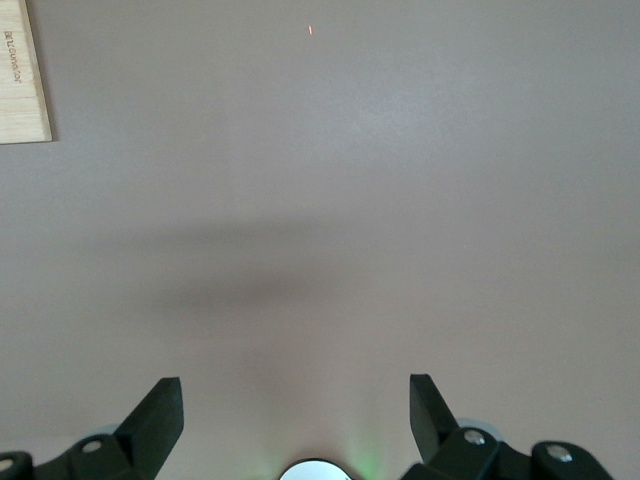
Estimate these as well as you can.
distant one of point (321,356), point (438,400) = point (321,356)
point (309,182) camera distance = 61 cm
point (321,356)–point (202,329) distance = 21 cm
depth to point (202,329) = 67 cm
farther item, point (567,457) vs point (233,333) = point (233,333)
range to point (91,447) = 10 cm
